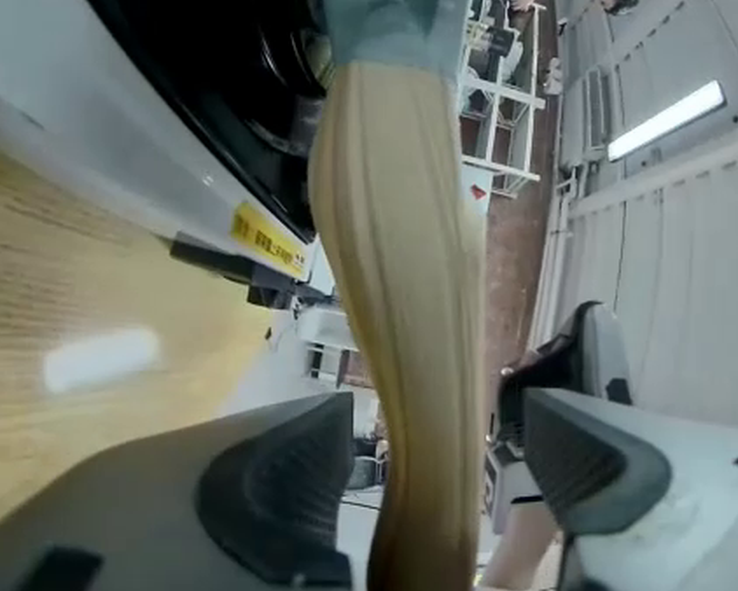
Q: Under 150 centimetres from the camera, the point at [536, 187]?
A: No
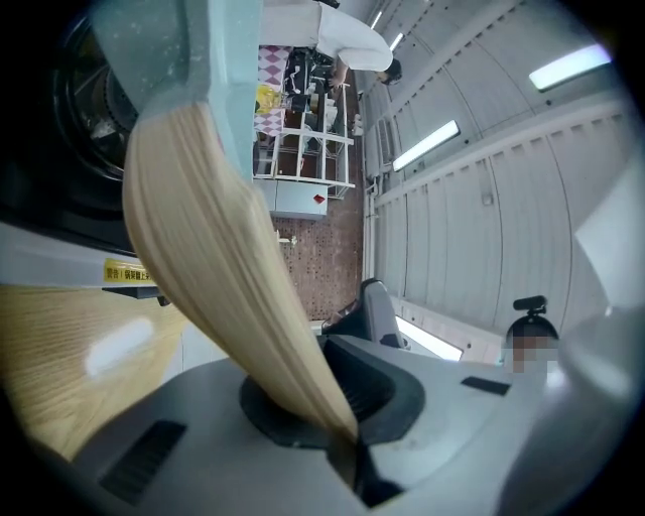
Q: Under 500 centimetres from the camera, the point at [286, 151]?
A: Yes
